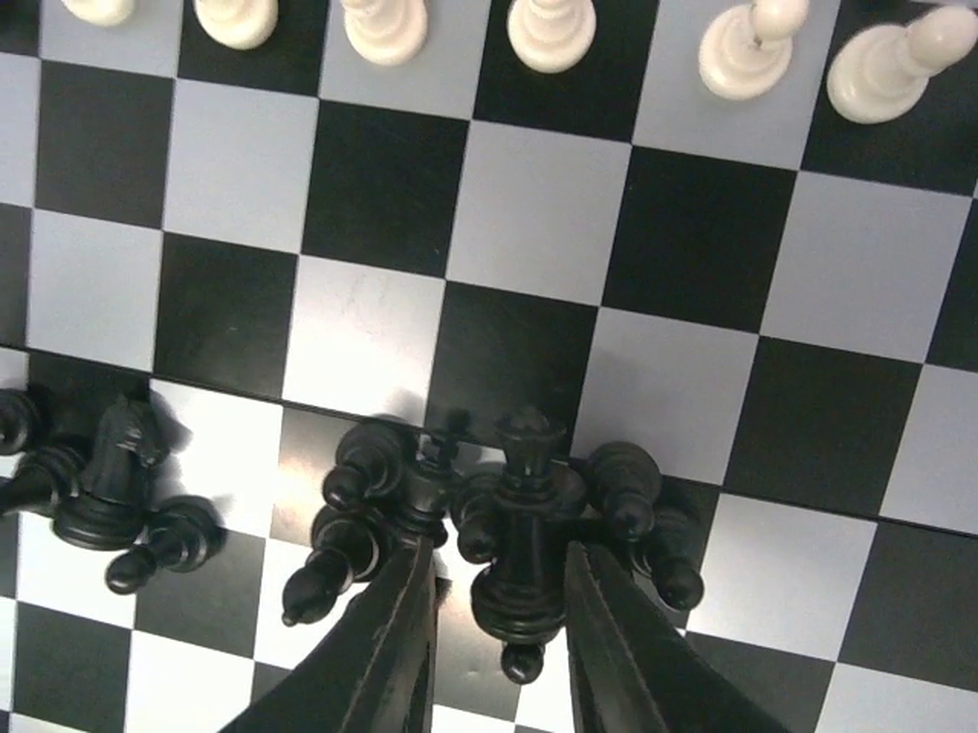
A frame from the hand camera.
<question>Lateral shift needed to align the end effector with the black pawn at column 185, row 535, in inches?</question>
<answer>2.7 left</answer>
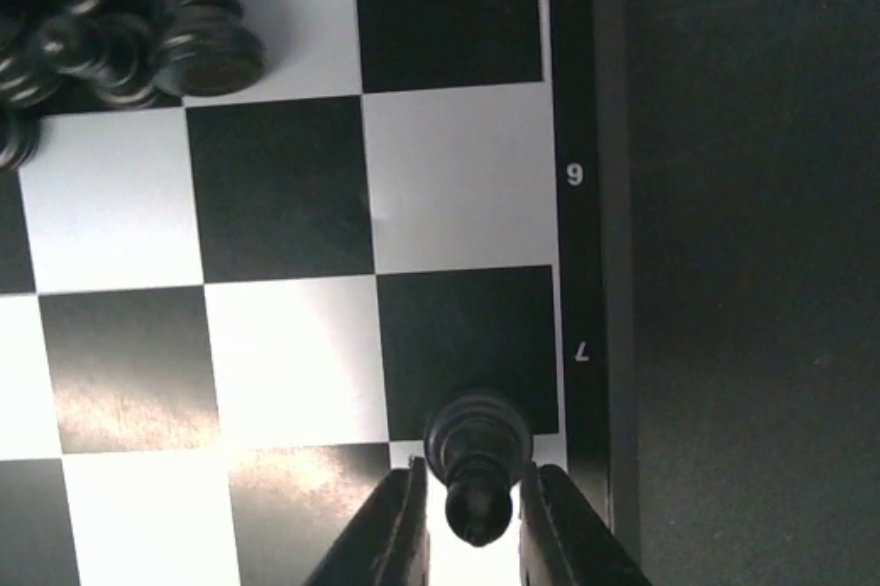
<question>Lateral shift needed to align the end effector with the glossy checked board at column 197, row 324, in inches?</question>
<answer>2.0 left</answer>
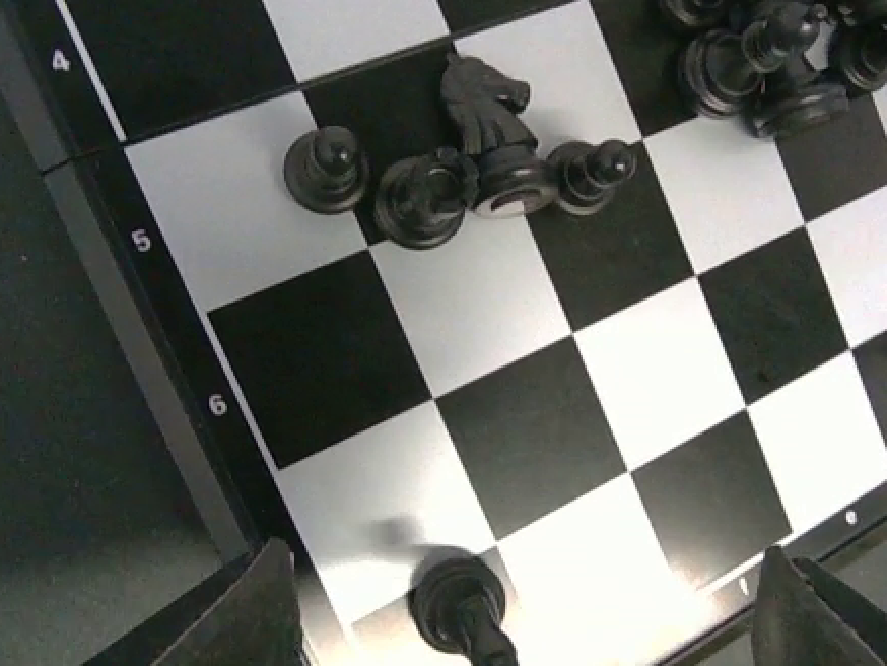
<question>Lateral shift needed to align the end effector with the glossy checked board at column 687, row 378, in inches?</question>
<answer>1.3 right</answer>
